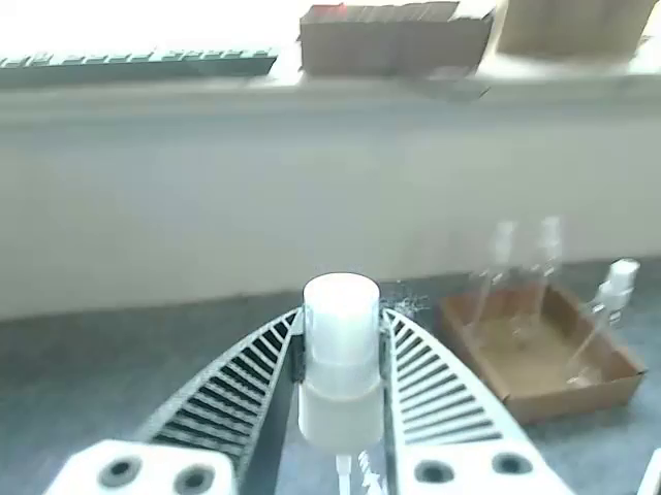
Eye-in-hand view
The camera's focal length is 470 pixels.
So how far away from us is pixel (102, 199) in this picture? I need it in m. Format: JSON
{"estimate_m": 0.539}
Tell me the distance from the viewpoint to pixel (94, 240). I need it in m. Format: JSON
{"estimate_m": 0.565}
Can you measure pixel (94, 240) to pixel (166, 125)? I need it in m. Format: JSON
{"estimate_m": 0.176}
Work out which of pixel (488, 310) and pixel (29, 129) is closer to the camera. Format: JSON
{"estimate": "pixel (29, 129)"}
does pixel (587, 72) sit further than 0.8 m away from the lens
Format: JSON
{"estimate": false}
How far is pixel (166, 125) from me, looking through this camera? I need it in m. Format: JSON
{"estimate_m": 0.502}
What is the distance between the camera and pixel (48, 319)? I need it in m. Format: JSON
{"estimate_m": 0.588}
What's the 3D distance pixel (587, 72) to pixel (102, 199)? I need it in m. Format: JSON
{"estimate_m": 0.573}
